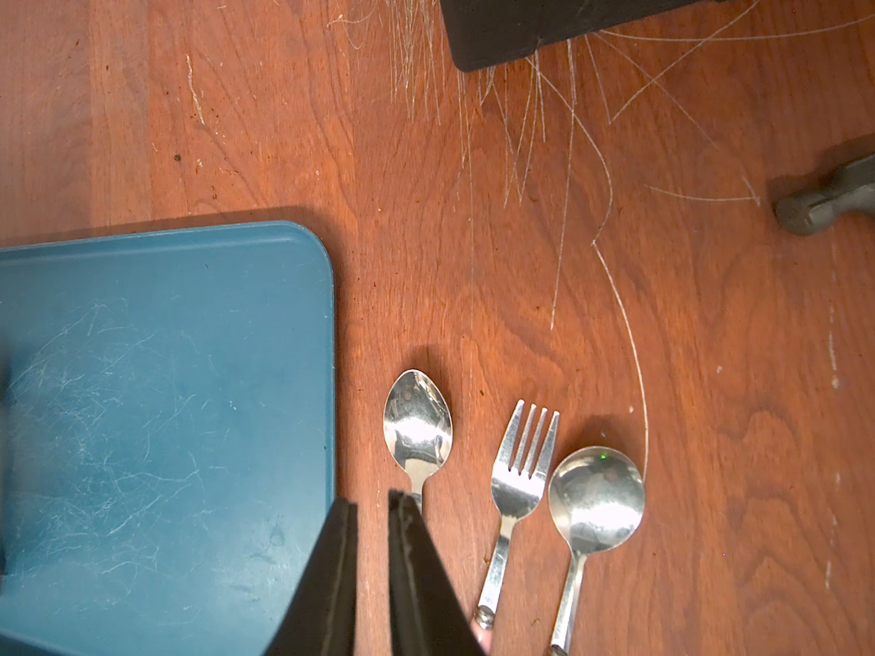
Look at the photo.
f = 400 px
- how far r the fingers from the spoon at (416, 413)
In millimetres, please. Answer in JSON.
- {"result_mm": 101}
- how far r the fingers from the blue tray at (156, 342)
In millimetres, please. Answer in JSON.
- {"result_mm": 221}
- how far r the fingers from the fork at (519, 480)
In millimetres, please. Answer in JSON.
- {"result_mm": 117}
